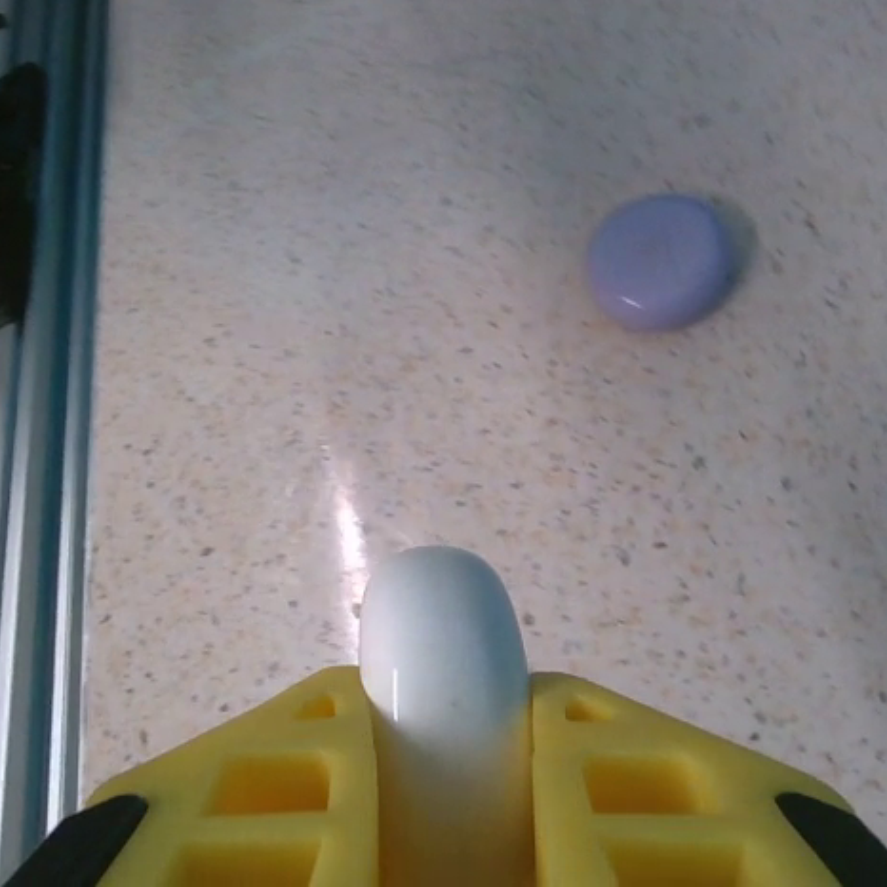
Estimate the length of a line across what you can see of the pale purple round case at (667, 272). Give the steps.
True size ~ 4.7 cm
Opposite edges: (649, 197), (681, 326)
Size in the image = sqrt((681 - 649)**2 + (326 - 197)**2) = 133 px
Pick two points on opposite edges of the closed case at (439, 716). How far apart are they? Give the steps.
True size ~ 1.6 cm
Opposite edges: (374, 717), (528, 716)
Size in the image = sqrt((528 - 374)**2 + (717 - 716)**2) = 154 px
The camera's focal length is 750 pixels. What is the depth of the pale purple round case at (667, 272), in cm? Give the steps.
Distance from the camera = focal length * true size / size in the image = 750 * 4.7 / 133 = 26.5 cm
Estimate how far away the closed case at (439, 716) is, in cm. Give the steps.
Distance from the camera = focal length * true size / size in the image = 750 * 1.6 / 154 = 7.8 cm
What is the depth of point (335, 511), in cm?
28.4
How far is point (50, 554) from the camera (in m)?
0.341
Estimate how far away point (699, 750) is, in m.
0.070
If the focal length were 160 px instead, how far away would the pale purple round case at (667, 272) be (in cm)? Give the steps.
Distance from the camera = focal length * true size / size in the image = 160 * 4.7 / 133 = 5.7 cm
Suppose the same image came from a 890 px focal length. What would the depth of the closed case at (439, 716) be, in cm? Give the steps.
Distance from the camera = focal length * true size / size in the image = 890 * 1.6 / 154 = 9.2 cm
